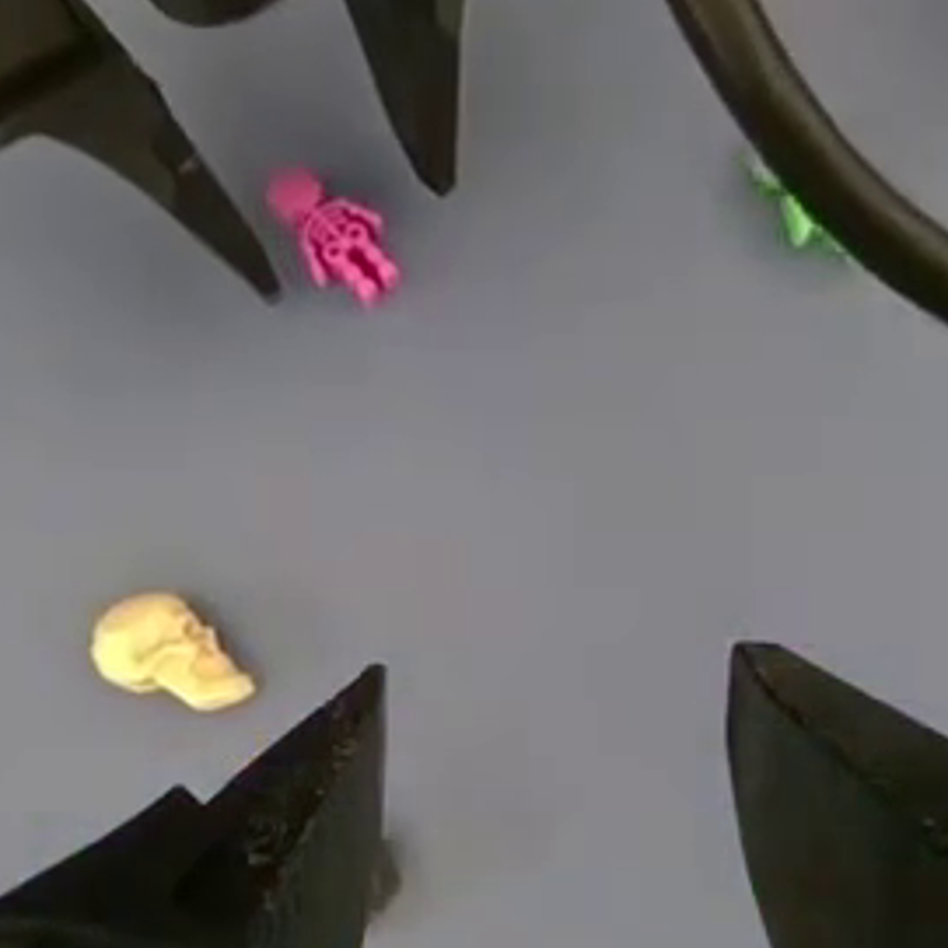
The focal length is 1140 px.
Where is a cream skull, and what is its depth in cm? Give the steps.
Pixel: (155, 648)
Edges: (96, 627), (234, 665)
Span in pixels = sqrt((234 - 96)**2 + (665 - 627)**2) = 143 px
Actual span ~ 2.9 cm
Distance = focal length * actual span / span in pixels = 1140 * 2.9 / 143 = 23.1 cm
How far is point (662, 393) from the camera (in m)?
0.248
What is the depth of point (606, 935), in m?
0.236
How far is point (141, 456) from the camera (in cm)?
25.4
